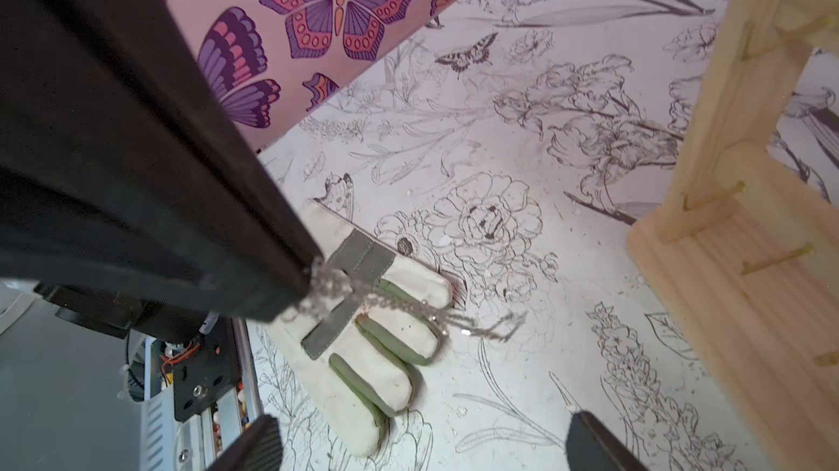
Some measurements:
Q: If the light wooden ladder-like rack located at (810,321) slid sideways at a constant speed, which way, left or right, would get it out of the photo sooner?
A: Right
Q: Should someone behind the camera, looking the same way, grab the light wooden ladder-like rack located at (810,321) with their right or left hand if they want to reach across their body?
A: Left
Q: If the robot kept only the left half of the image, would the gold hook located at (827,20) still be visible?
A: No
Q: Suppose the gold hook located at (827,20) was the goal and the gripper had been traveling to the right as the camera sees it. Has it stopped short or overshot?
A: Stopped short
